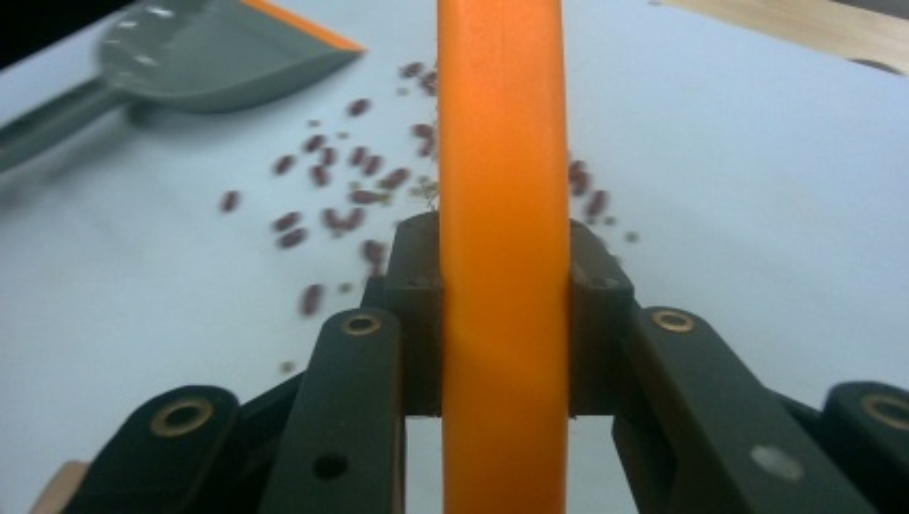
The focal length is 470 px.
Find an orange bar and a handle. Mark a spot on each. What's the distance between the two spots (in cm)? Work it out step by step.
Orange bar: at (502, 155), depth ≈ 6.6 cm
Handle: at (46, 125), depth ≈ 29.2 cm
Gap in the image plane ≈ 27.3 cm
Depth gap = 29.2 − 6.6 = 22.6 cm
Distance = √(gap in the image plane² + depth gap²) = √(27.3² + 22.6²) = 35.4 cm
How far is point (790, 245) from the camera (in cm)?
23.7
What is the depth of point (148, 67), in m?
0.357
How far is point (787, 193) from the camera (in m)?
0.254
